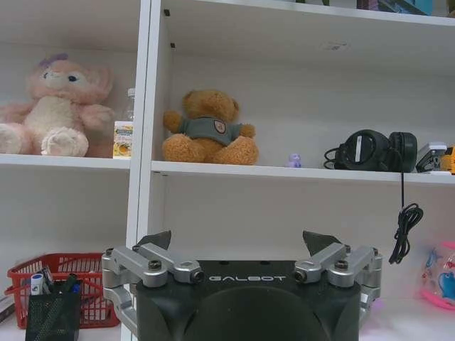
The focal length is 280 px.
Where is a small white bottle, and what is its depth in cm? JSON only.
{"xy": [122, 127], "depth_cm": 55.7}
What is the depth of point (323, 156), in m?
0.812
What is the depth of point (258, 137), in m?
0.795
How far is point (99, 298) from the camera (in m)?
0.565
